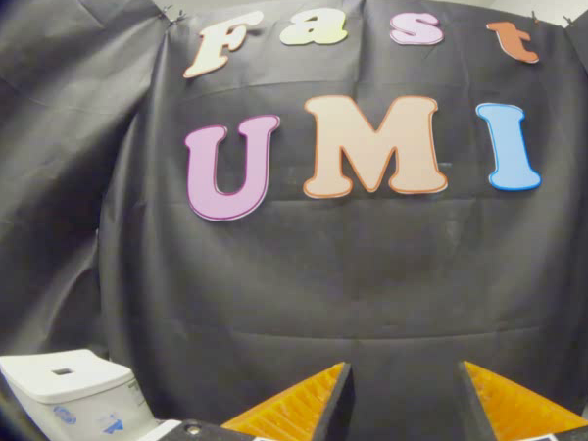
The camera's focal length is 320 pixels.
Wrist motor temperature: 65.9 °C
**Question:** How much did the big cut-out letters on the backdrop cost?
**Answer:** Can't tell from the photo.

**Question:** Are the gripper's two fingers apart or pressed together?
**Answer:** They're apart.

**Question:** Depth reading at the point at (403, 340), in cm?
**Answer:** 59.1cm

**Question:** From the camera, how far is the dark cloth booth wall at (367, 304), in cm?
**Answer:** 62.8cm

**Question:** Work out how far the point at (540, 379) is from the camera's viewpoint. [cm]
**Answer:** 50.4cm

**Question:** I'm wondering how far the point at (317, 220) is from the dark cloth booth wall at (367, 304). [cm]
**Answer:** 23.2cm

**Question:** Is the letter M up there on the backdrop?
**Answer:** Yes, it is.

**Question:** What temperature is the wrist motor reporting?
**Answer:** 65.9 °C

